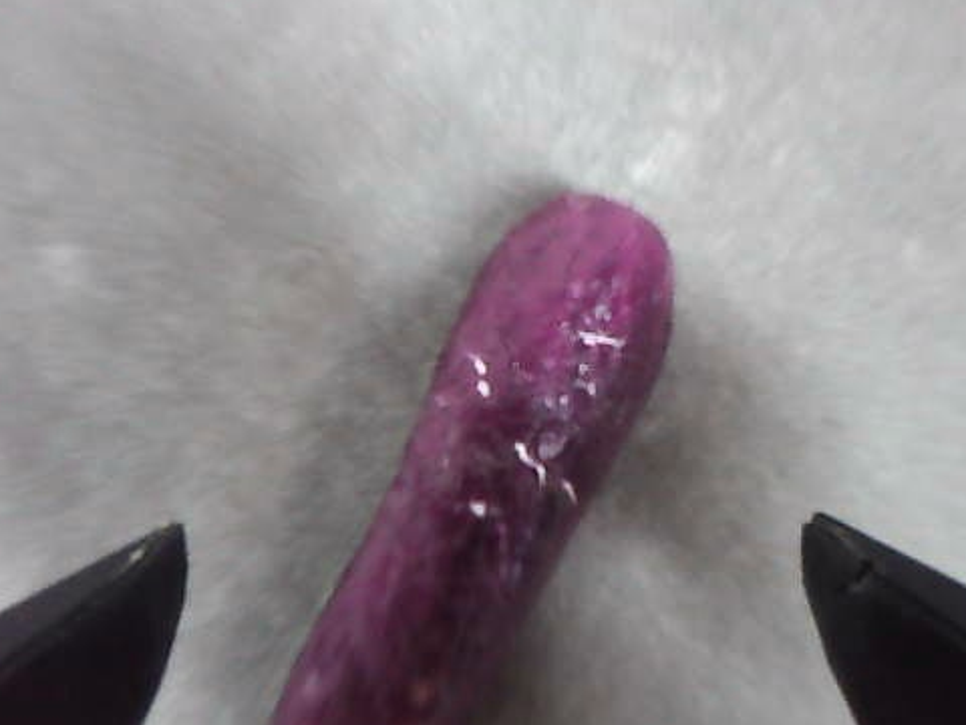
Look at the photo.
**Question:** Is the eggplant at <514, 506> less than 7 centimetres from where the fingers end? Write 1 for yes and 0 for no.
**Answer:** 1

